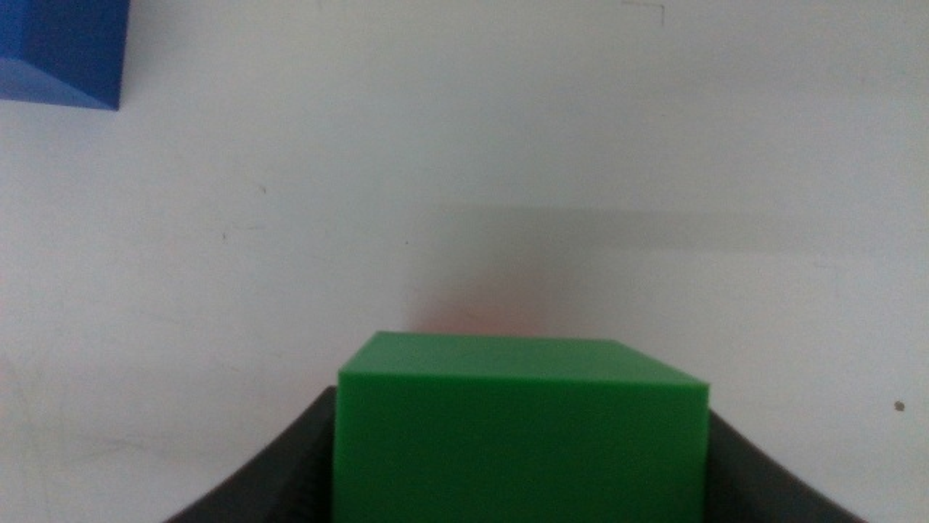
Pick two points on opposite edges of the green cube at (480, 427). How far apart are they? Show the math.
Real span ≈ 5.5 cm
Edges: (336, 427), (707, 427)
Span in pixels = 707 - 336 = 371 px
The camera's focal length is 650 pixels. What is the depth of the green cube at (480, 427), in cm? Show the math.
Distance from the camera = focal length × real span / span in pixels = 650 × 5.5 / 371 = 9.6 cm
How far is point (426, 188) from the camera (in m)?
0.217
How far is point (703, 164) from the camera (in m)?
0.221
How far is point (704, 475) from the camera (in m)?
0.094
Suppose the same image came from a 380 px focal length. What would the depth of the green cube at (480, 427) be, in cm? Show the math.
Distance from the camera = focal length × real span / span in pixels = 380 × 5.5 / 371 = 5.6 cm
